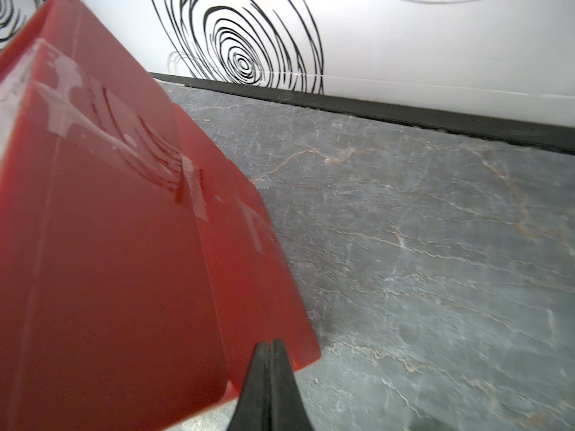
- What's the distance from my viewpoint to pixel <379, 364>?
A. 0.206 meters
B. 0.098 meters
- A.
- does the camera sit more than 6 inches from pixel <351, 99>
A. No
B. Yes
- B.
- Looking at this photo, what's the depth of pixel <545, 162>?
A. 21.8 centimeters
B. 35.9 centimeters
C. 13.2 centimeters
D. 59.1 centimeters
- A.
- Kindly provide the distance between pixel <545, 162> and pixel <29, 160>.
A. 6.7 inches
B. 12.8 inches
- B.
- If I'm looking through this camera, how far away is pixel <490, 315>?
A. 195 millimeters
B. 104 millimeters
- A.
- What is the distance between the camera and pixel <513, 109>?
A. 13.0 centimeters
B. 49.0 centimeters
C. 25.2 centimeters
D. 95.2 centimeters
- C.
